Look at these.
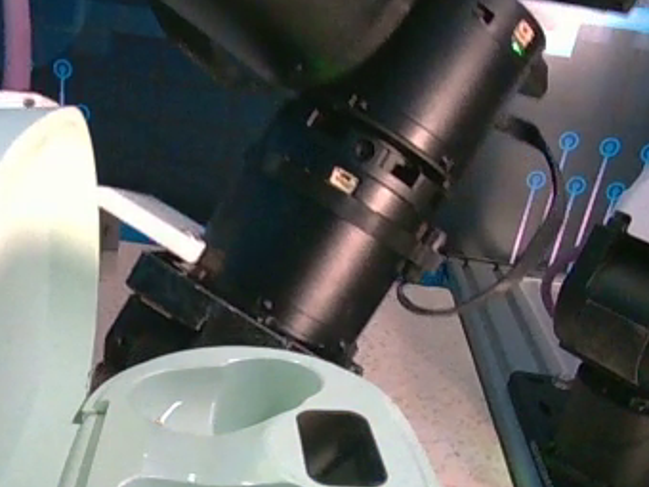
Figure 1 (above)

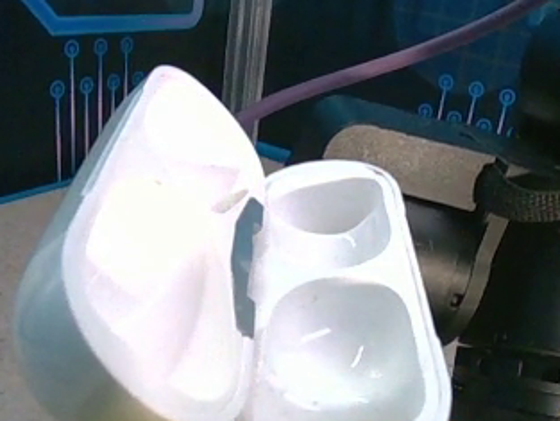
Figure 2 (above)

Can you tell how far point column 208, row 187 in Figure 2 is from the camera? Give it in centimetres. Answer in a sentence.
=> It's about 8.3 cm away.
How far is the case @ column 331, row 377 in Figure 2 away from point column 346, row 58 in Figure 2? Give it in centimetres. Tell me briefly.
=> Around 81.3 cm, point to point.
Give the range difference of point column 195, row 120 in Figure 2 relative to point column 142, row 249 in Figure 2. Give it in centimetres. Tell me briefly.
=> About 2.4 cm further away.
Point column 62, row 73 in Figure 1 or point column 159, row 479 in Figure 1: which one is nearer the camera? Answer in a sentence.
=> It's point column 159, row 479 in Figure 1.
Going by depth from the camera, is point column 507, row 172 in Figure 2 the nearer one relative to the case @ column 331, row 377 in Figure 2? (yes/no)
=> no
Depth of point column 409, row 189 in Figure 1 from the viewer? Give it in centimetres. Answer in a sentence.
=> That's 20.2 cm.
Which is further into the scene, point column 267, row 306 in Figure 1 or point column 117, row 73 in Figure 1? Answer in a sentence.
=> Point column 117, row 73 in Figure 1, it's more distant.
